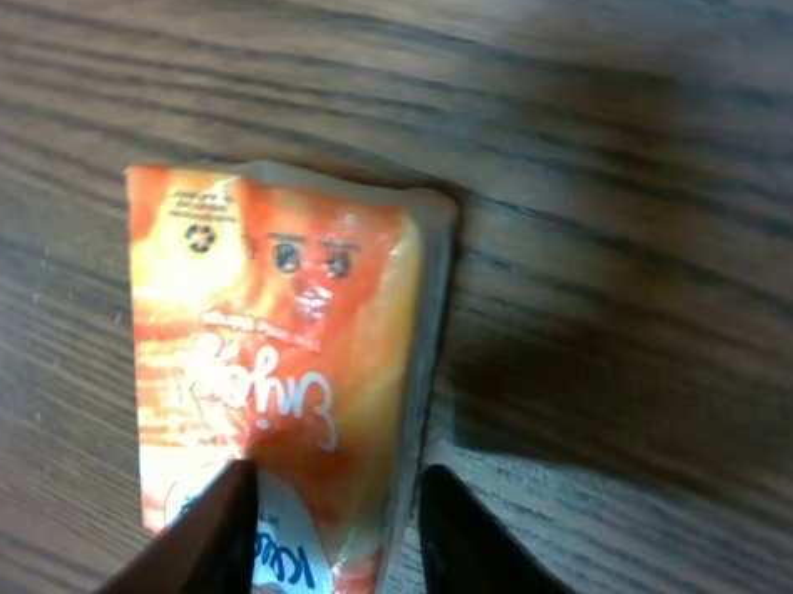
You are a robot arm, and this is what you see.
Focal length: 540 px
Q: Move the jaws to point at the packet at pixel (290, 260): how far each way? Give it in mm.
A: left 8 millimeters, up 40 millimeters
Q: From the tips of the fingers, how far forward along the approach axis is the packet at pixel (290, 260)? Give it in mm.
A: 7 millimeters
